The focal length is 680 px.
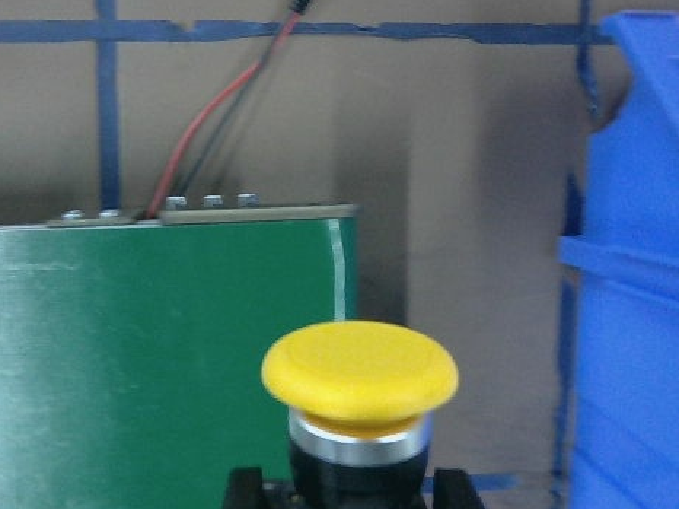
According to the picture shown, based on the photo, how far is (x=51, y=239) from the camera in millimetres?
260

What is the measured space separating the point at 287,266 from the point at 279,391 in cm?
13.8

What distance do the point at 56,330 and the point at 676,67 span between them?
0.903ft

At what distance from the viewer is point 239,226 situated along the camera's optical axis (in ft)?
0.89

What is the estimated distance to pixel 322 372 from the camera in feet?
0.46

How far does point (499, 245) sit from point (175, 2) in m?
0.20

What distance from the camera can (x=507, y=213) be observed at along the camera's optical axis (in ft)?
1.18

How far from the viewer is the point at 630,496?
320 mm

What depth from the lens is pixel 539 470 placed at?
1.259ft

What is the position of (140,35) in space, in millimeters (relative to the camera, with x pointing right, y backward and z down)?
(-95, -322, -105)

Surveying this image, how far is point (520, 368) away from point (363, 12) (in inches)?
8.02

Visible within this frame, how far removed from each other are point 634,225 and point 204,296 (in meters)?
0.19

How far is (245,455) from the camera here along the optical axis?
0.933ft

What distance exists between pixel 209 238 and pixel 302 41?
4.80 inches

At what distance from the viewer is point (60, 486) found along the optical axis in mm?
274

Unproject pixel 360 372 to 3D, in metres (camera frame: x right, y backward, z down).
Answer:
(0.004, -0.140, 0.024)

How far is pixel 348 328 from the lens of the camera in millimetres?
158

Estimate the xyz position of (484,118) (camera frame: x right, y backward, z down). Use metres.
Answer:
(0.074, -0.352, -0.069)

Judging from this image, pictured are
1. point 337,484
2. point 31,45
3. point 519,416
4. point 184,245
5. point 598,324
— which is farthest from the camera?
point 519,416

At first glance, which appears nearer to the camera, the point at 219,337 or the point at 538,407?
the point at 219,337

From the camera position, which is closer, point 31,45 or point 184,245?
point 184,245

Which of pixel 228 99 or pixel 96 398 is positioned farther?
pixel 228 99

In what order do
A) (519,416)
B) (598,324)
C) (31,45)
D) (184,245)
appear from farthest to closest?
(519,416)
(598,324)
(31,45)
(184,245)
